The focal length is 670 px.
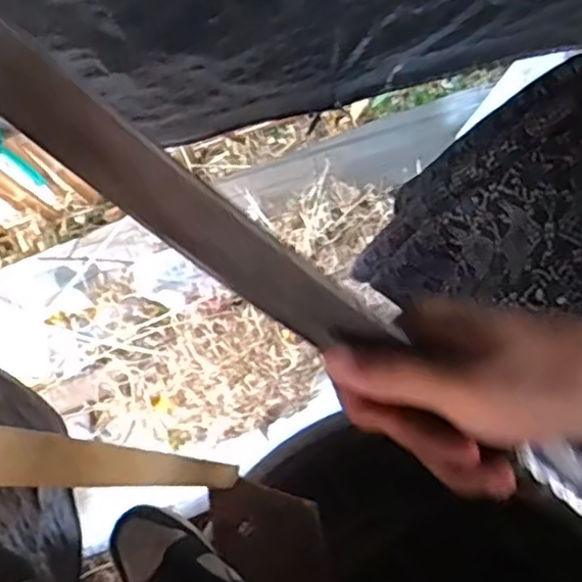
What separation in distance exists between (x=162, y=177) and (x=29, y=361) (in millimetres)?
1053

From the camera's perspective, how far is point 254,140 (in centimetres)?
132.3

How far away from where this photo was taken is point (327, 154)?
3.808 feet

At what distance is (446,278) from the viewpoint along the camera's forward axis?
62.8cm

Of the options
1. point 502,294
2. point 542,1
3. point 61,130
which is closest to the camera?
point 61,130

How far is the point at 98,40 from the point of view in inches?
20.18

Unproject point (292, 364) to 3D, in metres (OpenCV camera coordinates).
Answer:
(0.001, 0.113, 1.057)

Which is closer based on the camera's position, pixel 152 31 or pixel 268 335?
pixel 152 31

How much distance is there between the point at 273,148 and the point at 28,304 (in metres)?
0.541

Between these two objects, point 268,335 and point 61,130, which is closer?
point 61,130

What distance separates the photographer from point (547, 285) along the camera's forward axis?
0.429 metres

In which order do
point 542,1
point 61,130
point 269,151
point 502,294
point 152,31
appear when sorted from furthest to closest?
point 269,151
point 542,1
point 152,31
point 502,294
point 61,130

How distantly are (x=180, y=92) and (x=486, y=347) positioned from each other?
46.5 cm

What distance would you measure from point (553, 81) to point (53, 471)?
38.6cm

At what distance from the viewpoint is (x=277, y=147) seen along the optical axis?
1299mm

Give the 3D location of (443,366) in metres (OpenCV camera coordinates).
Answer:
(0.055, 0.027, 0.247)

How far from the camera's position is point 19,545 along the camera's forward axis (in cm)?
63.2

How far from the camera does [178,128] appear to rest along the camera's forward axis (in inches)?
27.36

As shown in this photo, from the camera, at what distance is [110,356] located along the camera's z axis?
1.167 m

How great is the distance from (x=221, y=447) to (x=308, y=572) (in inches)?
13.84

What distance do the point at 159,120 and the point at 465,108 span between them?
657mm

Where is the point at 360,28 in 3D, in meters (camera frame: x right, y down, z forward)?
(0.067, -0.254, 0.639)

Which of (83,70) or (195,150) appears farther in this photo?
(195,150)
